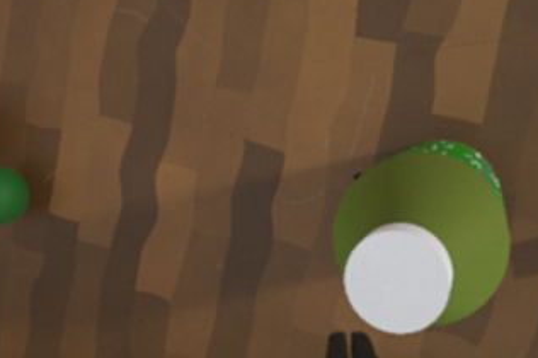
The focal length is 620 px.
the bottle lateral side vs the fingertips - right
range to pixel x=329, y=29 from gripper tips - 11.4 inches
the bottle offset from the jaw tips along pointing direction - 2.2 inches
